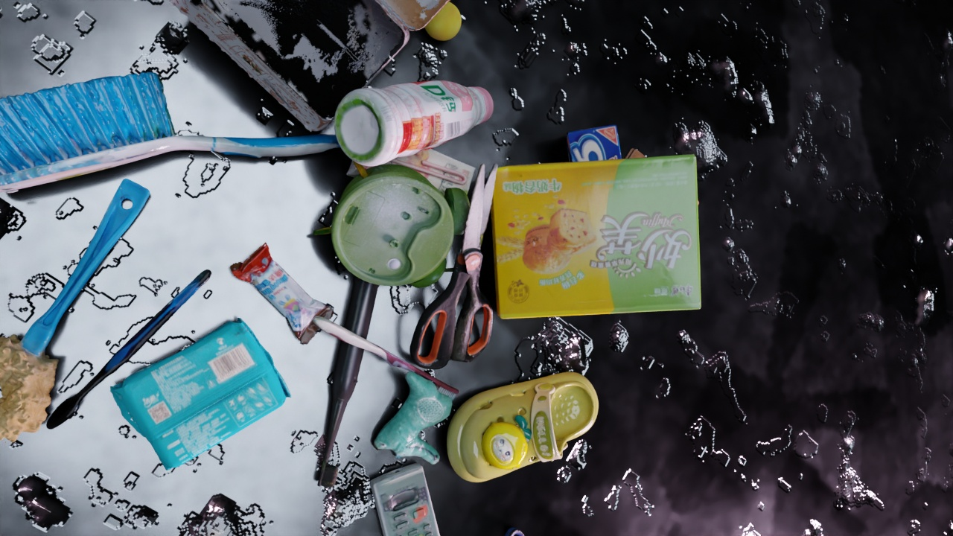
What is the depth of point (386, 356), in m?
0.681
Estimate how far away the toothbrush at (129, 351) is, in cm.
62.0
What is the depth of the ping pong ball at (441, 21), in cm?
72.7
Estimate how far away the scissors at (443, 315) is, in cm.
67.2
